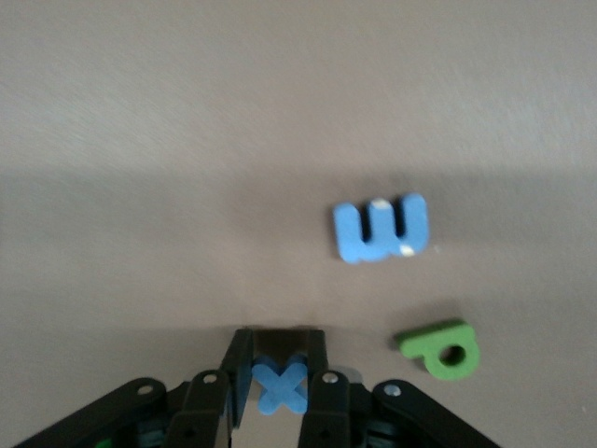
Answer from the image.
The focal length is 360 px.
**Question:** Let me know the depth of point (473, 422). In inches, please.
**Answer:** 6.5 in from the camera.

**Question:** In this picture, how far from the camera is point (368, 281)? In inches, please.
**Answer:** It's about 6.1 in away.

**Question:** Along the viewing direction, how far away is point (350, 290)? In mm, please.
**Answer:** 156 mm.

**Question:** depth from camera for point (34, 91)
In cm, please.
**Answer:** Its depth is about 14.2 cm.

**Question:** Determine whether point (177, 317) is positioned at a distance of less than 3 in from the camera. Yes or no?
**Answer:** No.

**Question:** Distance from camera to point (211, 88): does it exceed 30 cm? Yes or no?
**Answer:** No.

